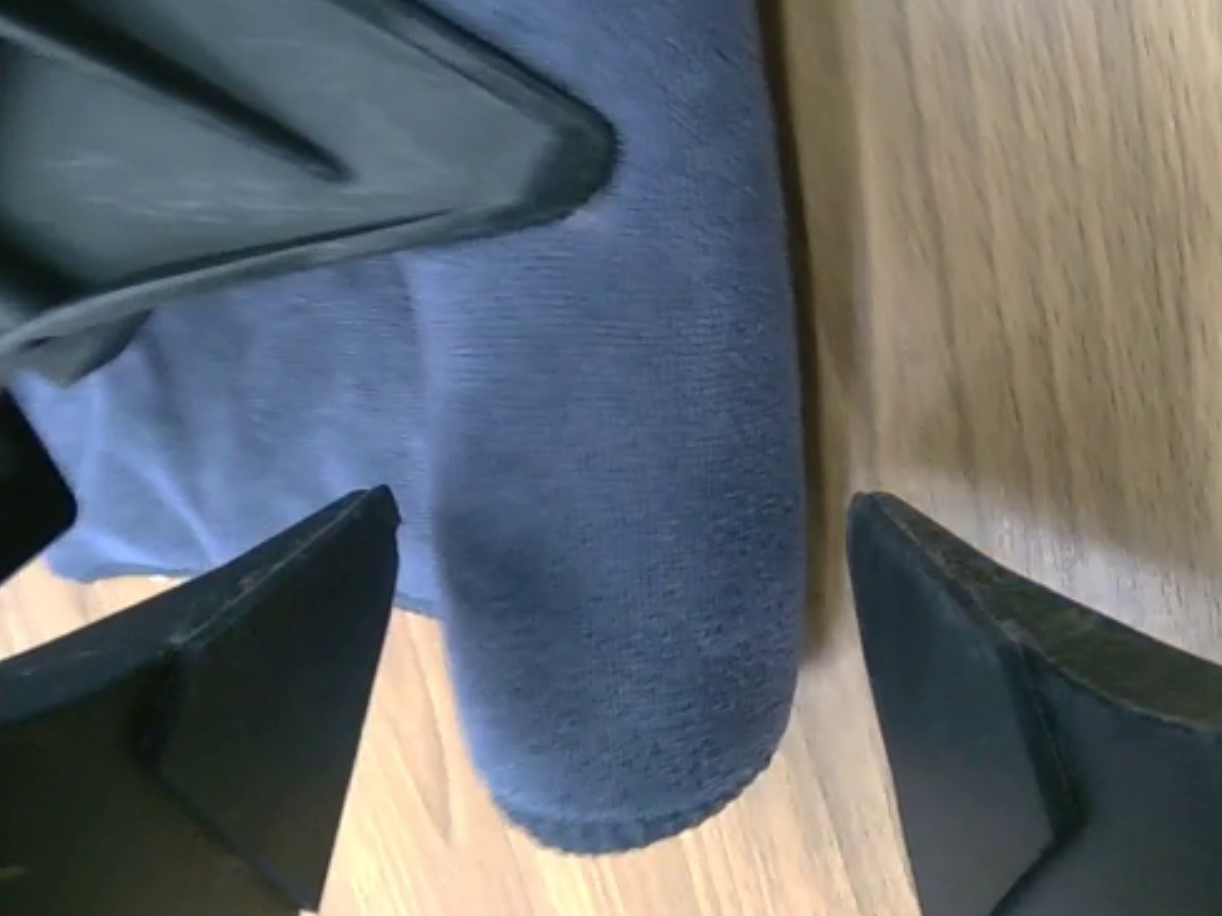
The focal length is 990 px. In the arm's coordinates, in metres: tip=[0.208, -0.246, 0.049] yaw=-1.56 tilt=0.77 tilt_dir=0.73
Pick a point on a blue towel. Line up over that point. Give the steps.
Blue towel: pixel (570, 392)
Going straight down, the gripper lands at: (621, 507)
Offset right in the picture ≈ -0.006 m
Offset up in the picture ≈ 0.018 m
Picture right, in the arm's axes = (cos(yaw), sin(yaw)) = (cos(-1.56), sin(-1.56)) = (0.011, -1.000)
Picture up, in the arm's axes = (-sin(yaw), cos(yaw)) = (1.000, 0.011)
Move = offset right · picture right + offset up · picture up = -0.006 · (0.011, -1.000) + 0.018 · (1.000, 0.011) = (0.018, 0.006) m
Goal = tip + move = (0.208, -0.246) + (0.018, 0.006) = (0.226, -0.240) m
Distance to move = √(0.018² + 0.006²) = 0.019 m
Lined up before moving (within 0.02 m)? 0.019 < 0.02, so yes
